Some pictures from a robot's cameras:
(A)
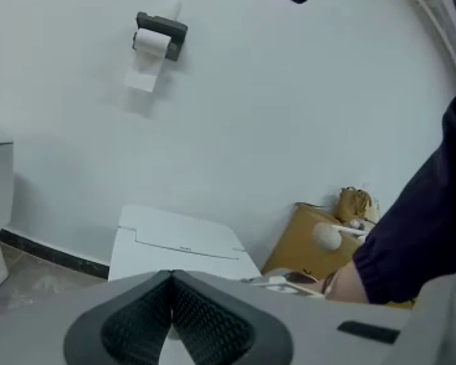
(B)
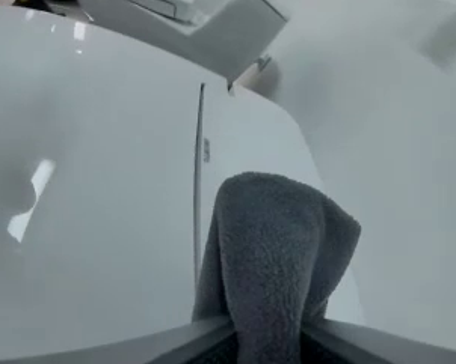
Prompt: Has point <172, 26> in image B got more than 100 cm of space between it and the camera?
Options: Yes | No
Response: No

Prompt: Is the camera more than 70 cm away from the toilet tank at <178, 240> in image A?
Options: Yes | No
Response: No

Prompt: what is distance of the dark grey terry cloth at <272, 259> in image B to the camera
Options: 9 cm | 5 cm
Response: 9 cm

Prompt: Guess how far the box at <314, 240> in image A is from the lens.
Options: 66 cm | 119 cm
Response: 66 cm

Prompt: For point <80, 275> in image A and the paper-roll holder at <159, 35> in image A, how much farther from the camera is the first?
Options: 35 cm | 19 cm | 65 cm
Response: 19 cm

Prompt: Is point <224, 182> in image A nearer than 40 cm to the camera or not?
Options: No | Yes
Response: No

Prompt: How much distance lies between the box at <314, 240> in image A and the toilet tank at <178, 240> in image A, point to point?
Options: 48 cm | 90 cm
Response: 48 cm

